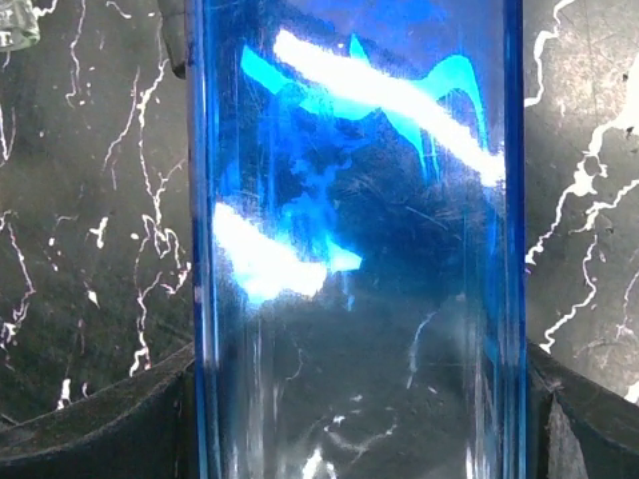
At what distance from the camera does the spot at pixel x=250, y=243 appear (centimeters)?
10.3 centimeters

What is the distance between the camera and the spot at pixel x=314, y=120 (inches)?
4.0 inches

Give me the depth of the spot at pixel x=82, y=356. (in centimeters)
31.7 centimeters

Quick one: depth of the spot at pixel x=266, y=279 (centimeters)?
10.3 centimeters

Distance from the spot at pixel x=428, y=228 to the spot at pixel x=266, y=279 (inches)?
1.2 inches

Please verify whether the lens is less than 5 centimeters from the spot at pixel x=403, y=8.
no

